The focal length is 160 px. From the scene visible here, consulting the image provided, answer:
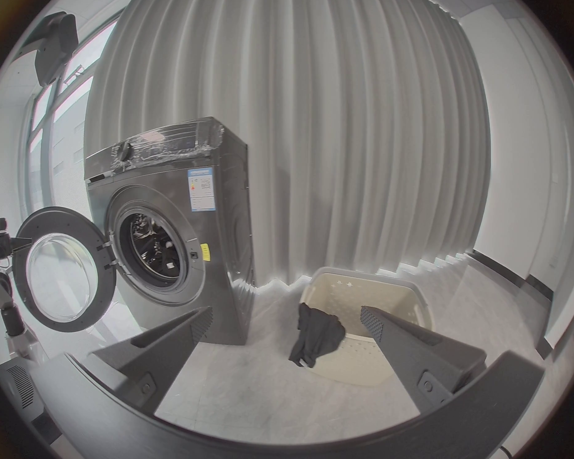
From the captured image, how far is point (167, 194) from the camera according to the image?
0.370 m

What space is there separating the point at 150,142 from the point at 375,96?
1.044 meters

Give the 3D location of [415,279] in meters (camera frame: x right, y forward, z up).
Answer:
(0.954, 0.977, -0.375)

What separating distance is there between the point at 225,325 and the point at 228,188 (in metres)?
0.498

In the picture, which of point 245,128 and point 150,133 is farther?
point 245,128

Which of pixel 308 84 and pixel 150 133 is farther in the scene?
pixel 308 84

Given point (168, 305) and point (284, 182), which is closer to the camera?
point (168, 305)

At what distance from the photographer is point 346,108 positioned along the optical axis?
0.699 meters

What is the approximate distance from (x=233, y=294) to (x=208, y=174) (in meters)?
0.379

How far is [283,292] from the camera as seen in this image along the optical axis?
3.155 feet

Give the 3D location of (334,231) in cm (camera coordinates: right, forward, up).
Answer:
(27.1, 89.1, -1.2)

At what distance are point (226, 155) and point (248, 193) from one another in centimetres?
33.3

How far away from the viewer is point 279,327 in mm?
706

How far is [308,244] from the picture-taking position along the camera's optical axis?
3.282 ft

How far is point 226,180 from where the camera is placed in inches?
17.40

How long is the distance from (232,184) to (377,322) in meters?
0.534

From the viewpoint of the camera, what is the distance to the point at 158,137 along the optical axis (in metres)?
0.316

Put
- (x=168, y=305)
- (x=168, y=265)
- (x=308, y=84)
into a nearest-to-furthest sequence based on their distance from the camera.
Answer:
(x=168, y=305)
(x=168, y=265)
(x=308, y=84)

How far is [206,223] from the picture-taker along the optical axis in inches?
15.82

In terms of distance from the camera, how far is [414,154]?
2.544 ft

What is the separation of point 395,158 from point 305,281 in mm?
958

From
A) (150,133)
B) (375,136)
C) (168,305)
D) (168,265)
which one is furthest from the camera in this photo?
(375,136)

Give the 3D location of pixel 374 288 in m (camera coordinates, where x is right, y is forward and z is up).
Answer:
(0.324, 0.533, -0.219)
